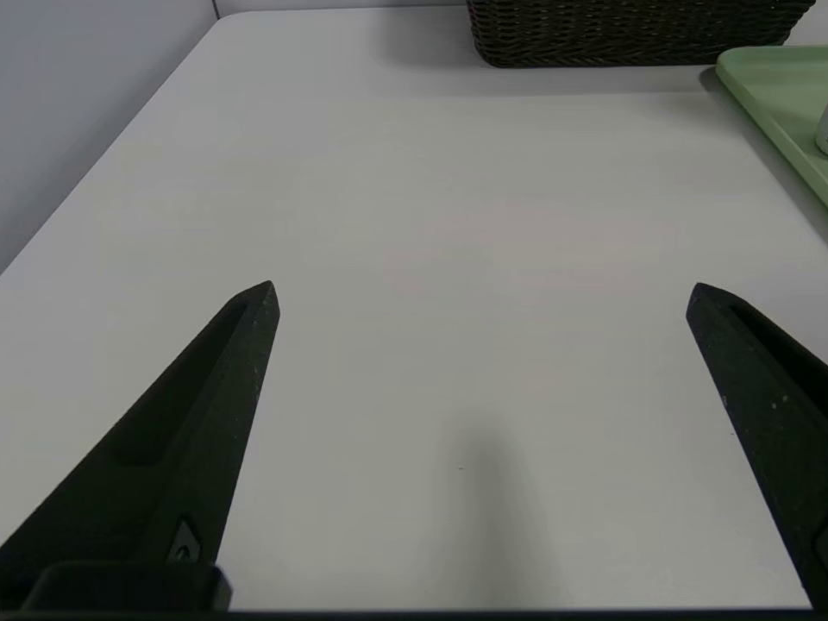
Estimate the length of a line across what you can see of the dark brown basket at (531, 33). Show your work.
Real size ~ 23.8 cm
Edges: (473, 33), (788, 33)
Apparent size = 788 - 473 = 315 px
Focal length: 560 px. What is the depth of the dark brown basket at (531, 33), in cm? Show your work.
Depth = focal length * real size / apparent size = 560 * 23.8 / 315 = 42.3 cm
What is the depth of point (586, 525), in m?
0.18
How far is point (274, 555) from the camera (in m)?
0.17
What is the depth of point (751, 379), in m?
0.10
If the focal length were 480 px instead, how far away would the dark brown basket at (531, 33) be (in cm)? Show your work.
Depth = focal length * real size / apparent size = 480 * 23.8 / 315 = 36.3 cm
